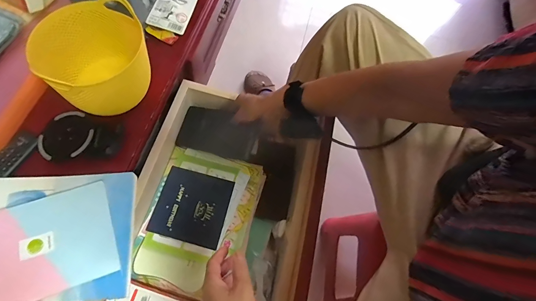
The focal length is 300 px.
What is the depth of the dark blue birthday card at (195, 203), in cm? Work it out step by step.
Edges: (158, 198), (226, 217)
Actual size ~ 15.0 cm
Size in the image = sqrt((226 - 158)**2 + (217 - 198)**2) = 71 px
Depth = focal length * actual size / size in the image = 300 * 15.0 / 71 = 63.4 cm
